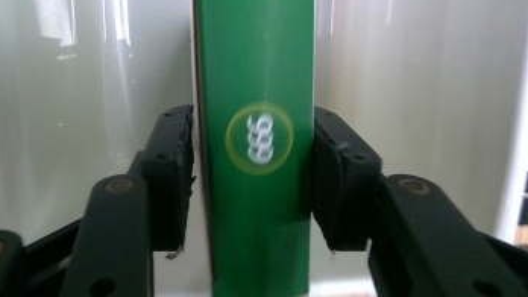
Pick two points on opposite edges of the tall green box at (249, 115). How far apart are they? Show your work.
True span ≈ 2.7 cm
Edges: (199, 115), (311, 115)
Span in the image = 311 − 199 = 112 px
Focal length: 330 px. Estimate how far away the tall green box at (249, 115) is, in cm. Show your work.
Depth = focal length × true span ÷ span in the image = 330 × 2.7 ÷ 112 = 8.0 cm
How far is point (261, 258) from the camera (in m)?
0.086
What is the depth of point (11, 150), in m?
0.212
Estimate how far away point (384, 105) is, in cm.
23.4
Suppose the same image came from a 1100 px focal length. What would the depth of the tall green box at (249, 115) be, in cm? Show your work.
Depth = focal length × true span ÷ span in the image = 1100 × 2.7 ÷ 112 = 26.5 cm
